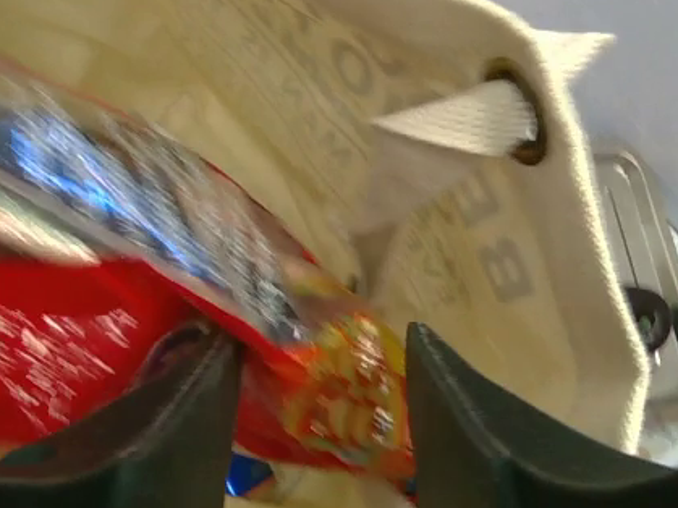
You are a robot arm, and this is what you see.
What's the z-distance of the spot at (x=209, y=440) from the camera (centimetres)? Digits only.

11.2

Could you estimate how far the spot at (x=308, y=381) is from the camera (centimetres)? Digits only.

13.1

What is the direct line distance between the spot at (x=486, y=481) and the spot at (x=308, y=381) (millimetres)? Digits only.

60

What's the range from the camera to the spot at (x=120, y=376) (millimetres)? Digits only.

122

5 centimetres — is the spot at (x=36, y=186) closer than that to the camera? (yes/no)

No

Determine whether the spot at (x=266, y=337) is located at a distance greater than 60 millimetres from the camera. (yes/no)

Yes

